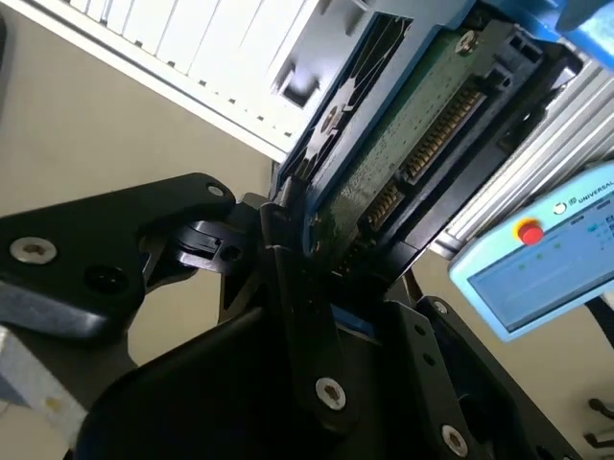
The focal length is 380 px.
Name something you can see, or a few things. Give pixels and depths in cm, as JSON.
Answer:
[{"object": "table", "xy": [193, 43], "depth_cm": 43.8}]

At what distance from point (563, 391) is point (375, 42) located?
2544 mm

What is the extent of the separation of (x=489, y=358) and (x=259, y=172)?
4.360 ft

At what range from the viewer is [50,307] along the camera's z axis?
0.061 meters

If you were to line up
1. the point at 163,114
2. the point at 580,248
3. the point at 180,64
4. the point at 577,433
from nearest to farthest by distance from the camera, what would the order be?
the point at 180,64
the point at 580,248
the point at 163,114
the point at 577,433

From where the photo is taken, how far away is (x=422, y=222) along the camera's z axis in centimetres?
10.0

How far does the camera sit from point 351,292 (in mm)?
111

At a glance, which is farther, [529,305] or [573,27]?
[529,305]

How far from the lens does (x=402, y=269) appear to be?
0.107 m

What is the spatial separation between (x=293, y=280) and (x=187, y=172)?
4.567ft

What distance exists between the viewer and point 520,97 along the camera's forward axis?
8.4 centimetres

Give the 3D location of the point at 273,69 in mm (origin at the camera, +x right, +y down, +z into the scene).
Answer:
(-37, -189, 452)

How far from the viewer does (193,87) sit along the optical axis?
18.30 inches

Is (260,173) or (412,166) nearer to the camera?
(412,166)

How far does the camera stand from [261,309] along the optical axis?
8.9 cm

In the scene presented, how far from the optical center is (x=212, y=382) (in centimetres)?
6.7

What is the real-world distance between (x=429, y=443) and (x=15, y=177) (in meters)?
1.792

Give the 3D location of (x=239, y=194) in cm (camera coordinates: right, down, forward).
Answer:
(-24.9, -12.9, 144.4)
